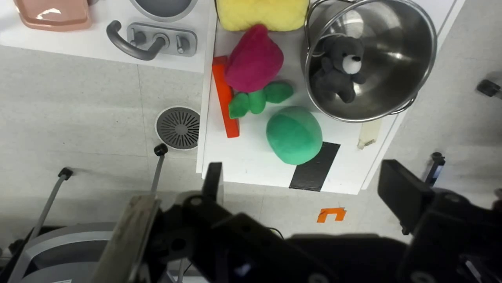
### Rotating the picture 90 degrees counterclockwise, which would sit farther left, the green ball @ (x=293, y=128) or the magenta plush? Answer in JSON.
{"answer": "the magenta plush"}

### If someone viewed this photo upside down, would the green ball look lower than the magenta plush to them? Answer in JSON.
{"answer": "no"}

